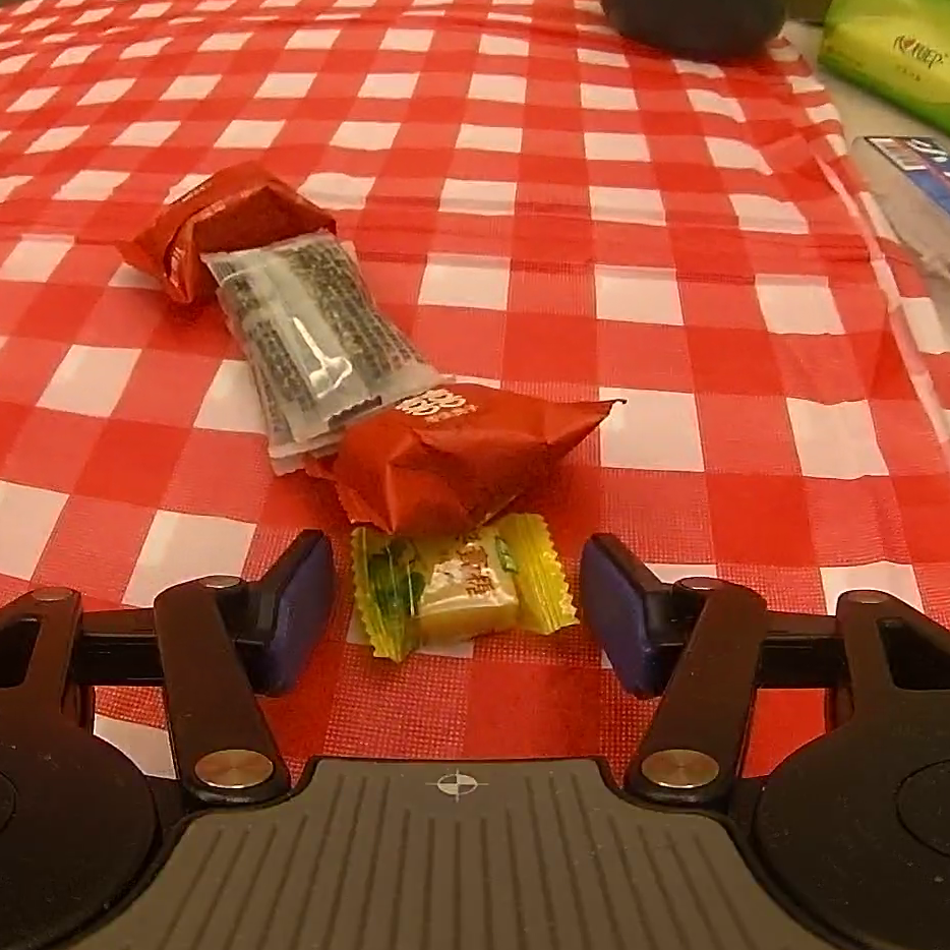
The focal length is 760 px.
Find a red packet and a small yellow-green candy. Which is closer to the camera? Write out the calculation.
Red packet: at (225, 234), depth ≈ 23.2 cm
Small yellow-green candy: at (459, 590), depth ≈ 15.4 cm
Compare the depths: 15.4 < 23.2
Answer: small yellow-green candy
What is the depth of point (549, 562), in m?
0.162
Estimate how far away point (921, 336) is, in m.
0.222
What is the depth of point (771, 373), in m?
0.213
